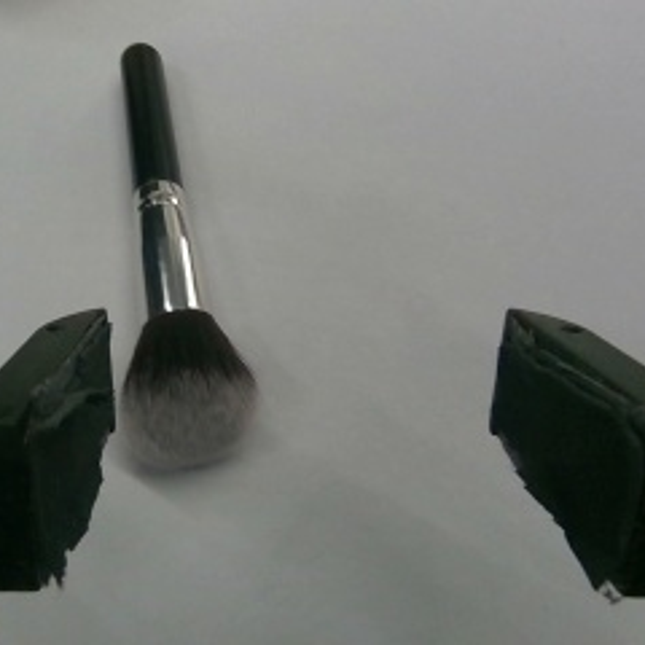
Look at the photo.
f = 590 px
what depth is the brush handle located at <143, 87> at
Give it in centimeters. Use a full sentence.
The brush handle located at <143, 87> lies at roughly 21.3 centimeters from the camera.

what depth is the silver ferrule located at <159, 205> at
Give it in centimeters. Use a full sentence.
The silver ferrule located at <159, 205> lies at roughly 18.4 centimeters from the camera.

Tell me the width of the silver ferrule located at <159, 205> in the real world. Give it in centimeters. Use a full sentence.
In reality, the silver ferrule located at <159, 205> is 1.5 centimeters wide.

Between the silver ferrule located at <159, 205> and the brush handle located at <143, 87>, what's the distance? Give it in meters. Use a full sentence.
From the silver ferrule located at <159, 205> to the brush handle located at <143, 87> it is 0.058 meters.

